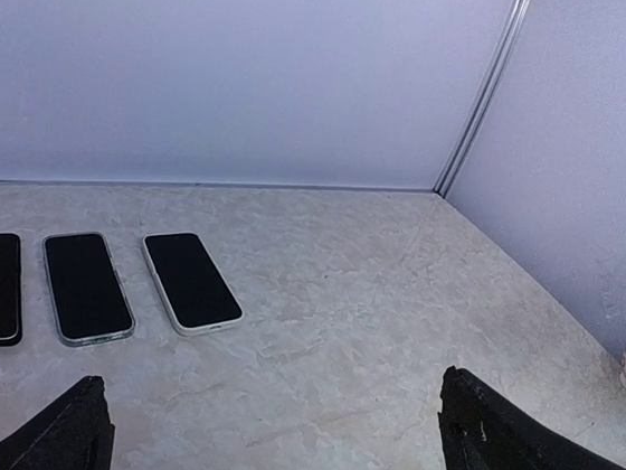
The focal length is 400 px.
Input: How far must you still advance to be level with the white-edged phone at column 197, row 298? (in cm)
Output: 25.1 cm
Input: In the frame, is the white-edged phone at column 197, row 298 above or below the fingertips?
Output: above
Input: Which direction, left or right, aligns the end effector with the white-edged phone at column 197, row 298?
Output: left
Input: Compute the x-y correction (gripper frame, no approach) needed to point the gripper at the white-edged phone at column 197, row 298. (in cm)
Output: 7.5 cm left and 17.4 cm down
